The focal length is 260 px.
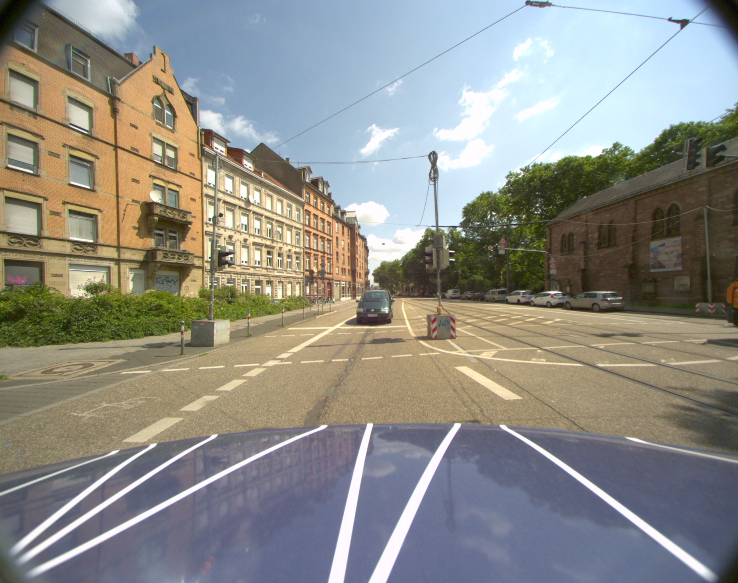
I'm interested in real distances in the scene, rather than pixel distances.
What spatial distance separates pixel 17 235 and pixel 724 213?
42.9m

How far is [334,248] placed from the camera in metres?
46.5

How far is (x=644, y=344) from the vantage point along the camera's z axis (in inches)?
288

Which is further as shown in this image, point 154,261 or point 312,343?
point 154,261

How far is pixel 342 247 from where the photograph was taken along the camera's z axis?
50.1 metres

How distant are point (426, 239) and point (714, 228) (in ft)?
186

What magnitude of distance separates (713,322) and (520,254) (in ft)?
141

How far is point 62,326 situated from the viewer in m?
8.17

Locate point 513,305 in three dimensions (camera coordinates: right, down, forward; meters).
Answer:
(14.12, 1.10, 25.61)

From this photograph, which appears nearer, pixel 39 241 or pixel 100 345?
pixel 100 345

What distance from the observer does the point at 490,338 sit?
8.51 meters

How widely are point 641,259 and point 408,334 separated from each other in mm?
26010

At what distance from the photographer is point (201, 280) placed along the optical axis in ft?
75.7

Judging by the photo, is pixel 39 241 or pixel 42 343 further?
pixel 39 241

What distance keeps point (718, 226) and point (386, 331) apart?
25278mm

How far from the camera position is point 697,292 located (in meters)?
18.4

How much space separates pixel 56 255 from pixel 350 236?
43.0 meters

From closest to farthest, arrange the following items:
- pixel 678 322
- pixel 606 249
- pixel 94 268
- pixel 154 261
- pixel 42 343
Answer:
1. pixel 42 343
2. pixel 678 322
3. pixel 94 268
4. pixel 154 261
5. pixel 606 249

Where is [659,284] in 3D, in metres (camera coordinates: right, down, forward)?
(23.69, -0.79, 21.26)

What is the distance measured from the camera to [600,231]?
26.2 metres

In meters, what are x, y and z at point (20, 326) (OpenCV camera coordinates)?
(-11.21, 1.04, 8.30)

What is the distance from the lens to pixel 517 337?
8.87 m

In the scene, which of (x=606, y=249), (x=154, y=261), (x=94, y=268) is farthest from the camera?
(x=606, y=249)
